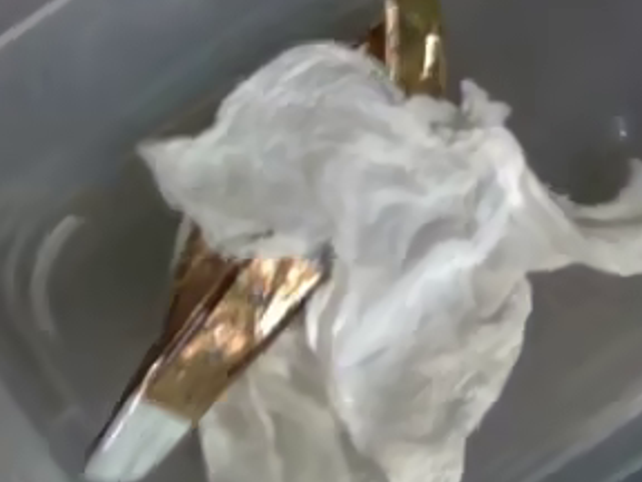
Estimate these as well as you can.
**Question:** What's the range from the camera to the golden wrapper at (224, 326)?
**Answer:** Approximately 20.1cm.

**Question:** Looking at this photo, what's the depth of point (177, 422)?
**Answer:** Maybe 19.8cm.

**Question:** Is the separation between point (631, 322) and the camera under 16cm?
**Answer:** No

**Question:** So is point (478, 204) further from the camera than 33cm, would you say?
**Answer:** No

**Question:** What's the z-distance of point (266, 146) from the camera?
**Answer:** Roughly 21.2cm.

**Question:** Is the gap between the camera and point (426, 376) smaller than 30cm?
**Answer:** Yes

